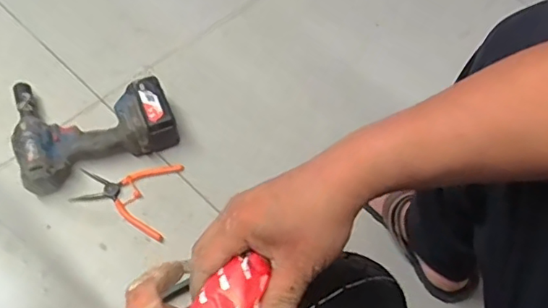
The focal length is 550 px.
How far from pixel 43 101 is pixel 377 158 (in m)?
0.850

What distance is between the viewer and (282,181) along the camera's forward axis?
1.255 feet

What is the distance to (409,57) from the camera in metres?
1.135

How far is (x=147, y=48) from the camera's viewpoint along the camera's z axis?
1125 millimetres

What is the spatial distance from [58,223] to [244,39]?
545 millimetres

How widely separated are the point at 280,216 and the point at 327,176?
4.2cm

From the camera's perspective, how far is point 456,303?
0.813 metres

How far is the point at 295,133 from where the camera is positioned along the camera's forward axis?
99.5 centimetres

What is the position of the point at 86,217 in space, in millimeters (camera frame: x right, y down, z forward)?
(-303, 102, 889)

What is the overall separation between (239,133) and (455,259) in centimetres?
43.4

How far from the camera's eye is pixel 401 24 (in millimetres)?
1201

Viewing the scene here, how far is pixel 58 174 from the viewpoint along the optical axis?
0.876 m

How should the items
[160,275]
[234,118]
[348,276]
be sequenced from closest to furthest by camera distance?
[160,275], [348,276], [234,118]

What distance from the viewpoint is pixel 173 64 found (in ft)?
3.475

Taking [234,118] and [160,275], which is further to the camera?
[234,118]

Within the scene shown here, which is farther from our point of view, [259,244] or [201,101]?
[201,101]

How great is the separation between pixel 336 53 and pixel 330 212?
2.806 feet

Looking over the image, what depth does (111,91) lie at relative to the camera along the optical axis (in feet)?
3.421

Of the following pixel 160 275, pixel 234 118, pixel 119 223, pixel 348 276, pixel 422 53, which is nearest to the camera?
pixel 160 275

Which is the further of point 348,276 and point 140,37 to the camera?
point 140,37

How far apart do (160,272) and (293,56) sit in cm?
86.1

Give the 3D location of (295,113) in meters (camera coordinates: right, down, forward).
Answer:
(0.040, -0.075, 1.032)

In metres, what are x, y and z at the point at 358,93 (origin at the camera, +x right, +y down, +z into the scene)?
(0.170, -0.121, 1.102)
